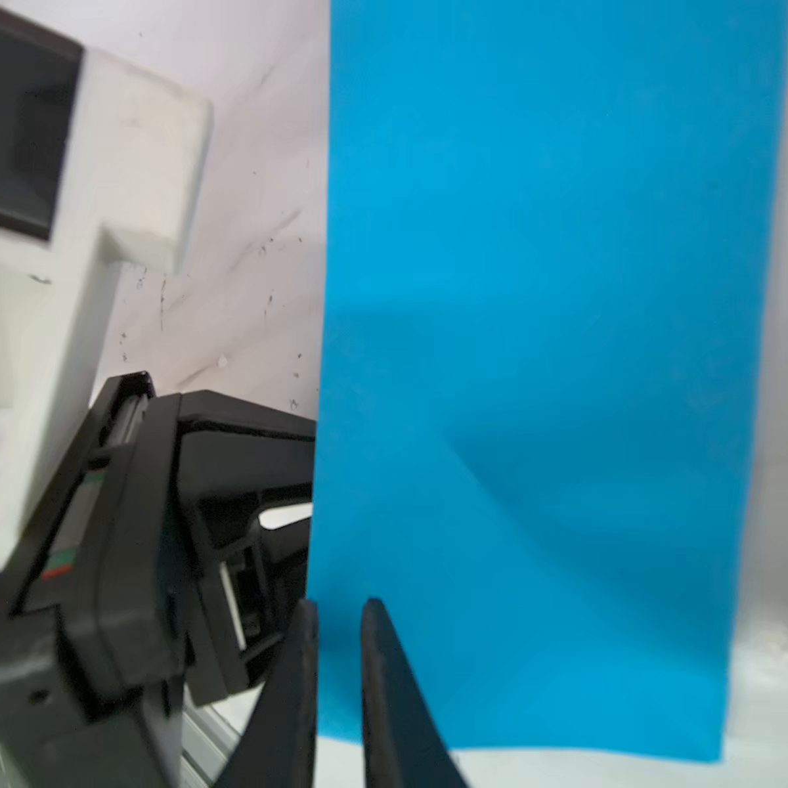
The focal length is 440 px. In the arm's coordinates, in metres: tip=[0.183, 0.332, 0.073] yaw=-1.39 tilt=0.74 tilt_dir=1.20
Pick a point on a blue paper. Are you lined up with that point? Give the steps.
Blue paper: at (553, 159)
Going straight down, the gripper lands at: (386, 575)
Gap right in the picture: about 0.032 m
Gap up in the picture: about 0.095 m
Picture right, in the arm's axes = (cos(yaw), sin(yaw)) = (cos(-1.39), sin(-1.39)) = (0.180, -0.984)
Picture up, in the arm's axes = (-sin(yaw), cos(yaw)) = (0.984, 0.180)
Move = gap right * picture right + gap up * picture up = 0.032 * (0.180, -0.984) + 0.095 * (0.984, 0.180) = (0.099, -0.014) m
Target = tip + move = (0.183, 0.332) + (0.099, -0.014) = (0.282, 0.318) m
Distance to move = sqrt(0.099^2 + (-0.014)^2) = 0.100 m
Lined up (within 0.02 m)? 0.100 >= 0.02, so no
